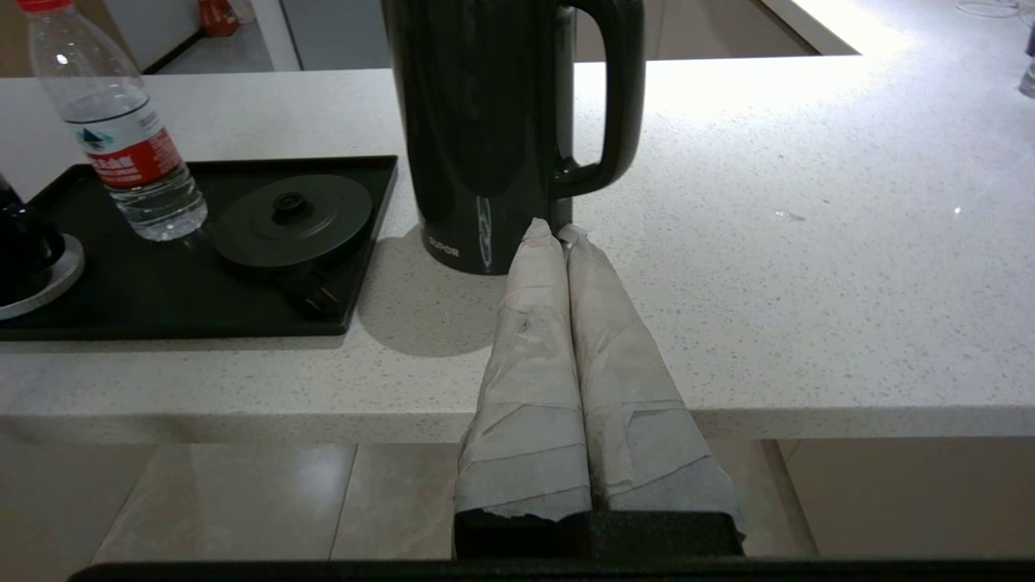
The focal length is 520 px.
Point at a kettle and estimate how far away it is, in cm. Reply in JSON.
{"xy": [483, 51], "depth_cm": 31.0}
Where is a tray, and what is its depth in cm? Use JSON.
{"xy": [156, 292], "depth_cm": 43.2}
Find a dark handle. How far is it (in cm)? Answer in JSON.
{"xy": [616, 33], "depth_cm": 28.6}
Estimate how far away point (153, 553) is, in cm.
112.1
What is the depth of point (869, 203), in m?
0.48
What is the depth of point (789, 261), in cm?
43.0
